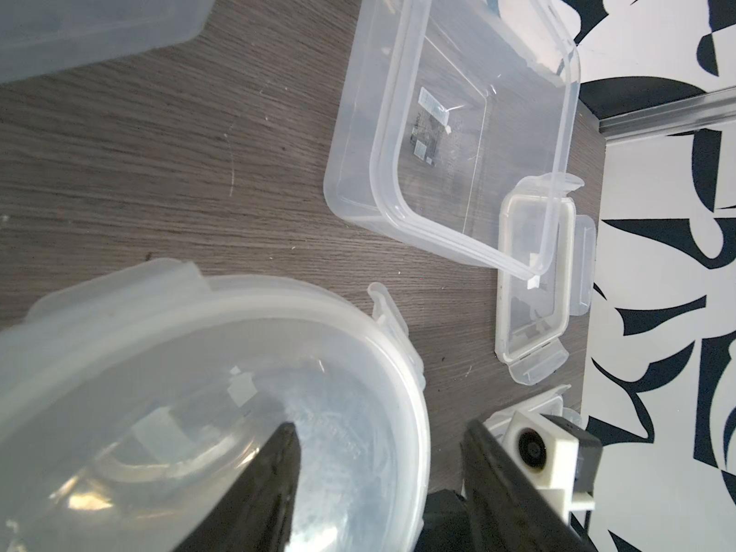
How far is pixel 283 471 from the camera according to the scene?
0.084 meters

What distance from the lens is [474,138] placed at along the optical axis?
27.3cm

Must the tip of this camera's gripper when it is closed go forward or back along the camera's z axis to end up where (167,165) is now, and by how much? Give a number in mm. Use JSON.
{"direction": "forward", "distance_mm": 41}

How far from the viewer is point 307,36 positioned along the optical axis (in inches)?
6.69

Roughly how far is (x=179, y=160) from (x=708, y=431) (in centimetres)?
70.0

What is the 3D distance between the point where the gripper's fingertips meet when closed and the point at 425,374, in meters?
0.171

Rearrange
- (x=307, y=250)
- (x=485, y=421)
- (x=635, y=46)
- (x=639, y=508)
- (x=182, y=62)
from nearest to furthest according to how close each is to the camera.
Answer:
(x=182, y=62)
(x=307, y=250)
(x=485, y=421)
(x=635, y=46)
(x=639, y=508)

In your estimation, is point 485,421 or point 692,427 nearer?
point 485,421

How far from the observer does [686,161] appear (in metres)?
0.459

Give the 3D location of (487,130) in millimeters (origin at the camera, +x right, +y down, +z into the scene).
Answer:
(112, -127, 283)

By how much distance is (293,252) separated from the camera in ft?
0.584

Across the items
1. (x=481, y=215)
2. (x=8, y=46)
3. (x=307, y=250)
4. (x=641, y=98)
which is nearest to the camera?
(x=8, y=46)

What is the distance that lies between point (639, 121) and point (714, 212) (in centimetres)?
16.7

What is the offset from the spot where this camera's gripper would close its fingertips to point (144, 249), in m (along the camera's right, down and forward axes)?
(-0.099, -0.059, 0.039)

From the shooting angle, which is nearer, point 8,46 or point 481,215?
point 8,46

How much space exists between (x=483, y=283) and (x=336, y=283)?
0.166 metres

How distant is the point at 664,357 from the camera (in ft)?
1.566

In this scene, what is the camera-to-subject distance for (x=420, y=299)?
0.247 metres

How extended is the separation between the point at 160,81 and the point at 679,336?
67.5 centimetres

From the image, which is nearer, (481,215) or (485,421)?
(481,215)

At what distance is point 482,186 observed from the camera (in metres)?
0.285

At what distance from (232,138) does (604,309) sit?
62.4 cm

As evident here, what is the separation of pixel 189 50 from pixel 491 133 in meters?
0.249

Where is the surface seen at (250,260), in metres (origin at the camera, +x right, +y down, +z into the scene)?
(-0.062, -0.008, 0.164)

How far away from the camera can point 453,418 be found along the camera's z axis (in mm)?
289

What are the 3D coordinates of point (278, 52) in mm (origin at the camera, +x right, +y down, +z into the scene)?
(-47, -112, 162)

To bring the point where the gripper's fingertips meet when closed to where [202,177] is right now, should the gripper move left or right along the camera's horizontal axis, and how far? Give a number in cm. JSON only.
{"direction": "left", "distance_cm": 8.0}
